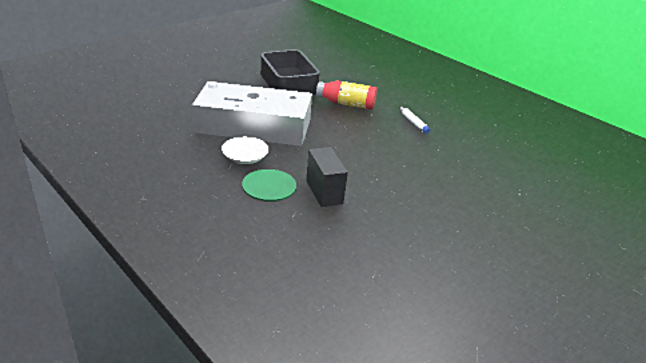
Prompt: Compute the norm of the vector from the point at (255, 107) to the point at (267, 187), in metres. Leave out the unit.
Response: 0.19

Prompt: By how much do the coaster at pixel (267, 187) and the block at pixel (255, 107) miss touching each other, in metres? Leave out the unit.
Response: 0.10

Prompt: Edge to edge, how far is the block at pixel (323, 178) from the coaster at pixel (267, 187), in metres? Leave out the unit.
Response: 0.02

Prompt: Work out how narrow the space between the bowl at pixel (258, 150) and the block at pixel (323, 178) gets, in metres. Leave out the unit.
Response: 0.09

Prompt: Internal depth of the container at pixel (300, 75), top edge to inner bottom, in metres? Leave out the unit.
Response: 0.04

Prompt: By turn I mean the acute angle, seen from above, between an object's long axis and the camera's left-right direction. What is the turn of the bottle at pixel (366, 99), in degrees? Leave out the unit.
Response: 14

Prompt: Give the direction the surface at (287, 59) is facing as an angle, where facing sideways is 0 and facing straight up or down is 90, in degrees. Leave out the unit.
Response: 0

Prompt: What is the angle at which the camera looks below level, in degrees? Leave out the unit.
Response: 33

